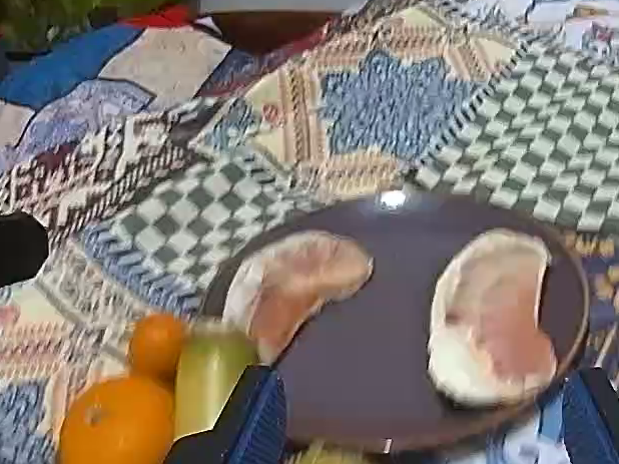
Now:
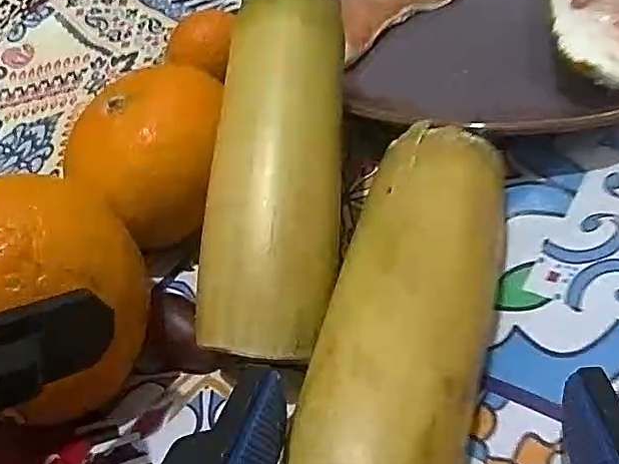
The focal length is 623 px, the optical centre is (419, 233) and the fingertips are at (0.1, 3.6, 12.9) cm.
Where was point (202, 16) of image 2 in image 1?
[156, 315]
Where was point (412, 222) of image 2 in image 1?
out of view
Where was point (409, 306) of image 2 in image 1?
out of view
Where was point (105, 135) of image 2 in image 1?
[88, 442]
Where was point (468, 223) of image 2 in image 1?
out of view
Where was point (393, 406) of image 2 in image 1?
out of view
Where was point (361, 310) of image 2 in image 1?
out of view
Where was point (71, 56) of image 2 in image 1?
[51, 324]
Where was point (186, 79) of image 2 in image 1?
[146, 393]
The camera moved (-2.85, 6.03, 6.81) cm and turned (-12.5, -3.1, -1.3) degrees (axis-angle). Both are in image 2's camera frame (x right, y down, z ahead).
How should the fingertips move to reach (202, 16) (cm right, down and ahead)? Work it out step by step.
In image 1: (156, 315)
Lens distortion: too large to triangulate
Estimated depth ≈ 21.4 cm
Right of the camera ≈ -8.1 cm
Down from the camera ≈ -8.1 cm
From the fingertips = (right, down, depth) - fingertips = (-8.1, -8.1, 21.4) - (0.1, 3.6, 12.9) = (-8.2, -11.7, 8.5) cm
If I closed now, would that point be between the fingertips? no
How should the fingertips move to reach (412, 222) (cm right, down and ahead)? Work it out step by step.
In image 1: out of view, so can't triangulate
Estimated depth ≈ 14.5 cm
Right of the camera = (x - centre x) × depth / focal length = (412 - 419) × 14.5 / 623 = -0.2 cm
Down from the camera = (y - centre y) × depth / focal length = (222 - 233) × 14.5 / 623 = -0.3 cm
From the fingertips = (right, down, depth) - fingertips = (-0.2, -0.3, 14.5) - (0.1, 3.6, 12.9) = (-0.3, -3.9, 1.6) cm
If I closed now, would that point be between the fingertips? no
